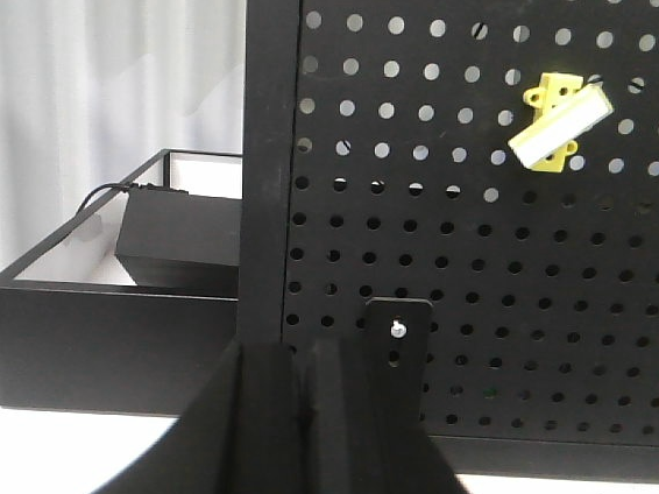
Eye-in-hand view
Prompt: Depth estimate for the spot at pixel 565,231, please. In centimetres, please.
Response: 24.5

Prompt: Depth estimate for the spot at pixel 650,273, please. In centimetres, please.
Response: 25.2

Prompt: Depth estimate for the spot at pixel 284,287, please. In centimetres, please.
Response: 24.9

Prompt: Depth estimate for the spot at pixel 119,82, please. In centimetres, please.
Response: 87.2

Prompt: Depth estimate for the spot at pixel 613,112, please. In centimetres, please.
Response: 22.8

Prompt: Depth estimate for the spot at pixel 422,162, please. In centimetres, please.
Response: 23.3

